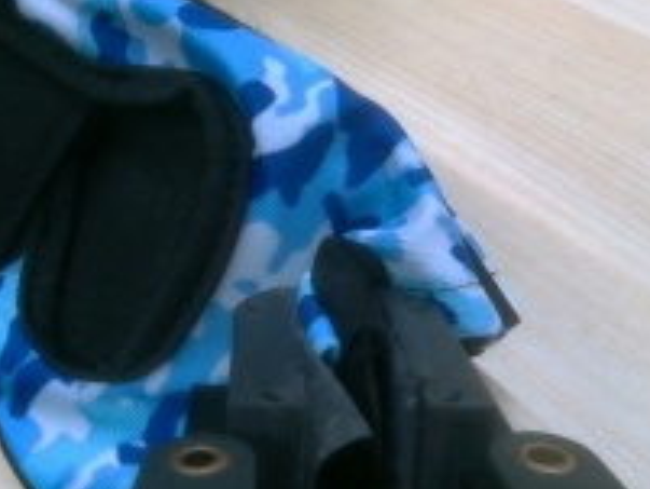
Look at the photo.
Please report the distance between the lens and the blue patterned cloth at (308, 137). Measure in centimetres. The blue patterned cloth at (308, 137) sits about 10.6 cm away.
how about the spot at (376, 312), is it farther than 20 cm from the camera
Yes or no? no
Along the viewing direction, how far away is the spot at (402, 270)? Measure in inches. That's 3.7 in.
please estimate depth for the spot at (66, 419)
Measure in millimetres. I'd say 132 mm.
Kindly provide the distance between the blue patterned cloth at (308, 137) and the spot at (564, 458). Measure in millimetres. It's about 58 mm.
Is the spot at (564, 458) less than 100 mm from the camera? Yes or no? yes
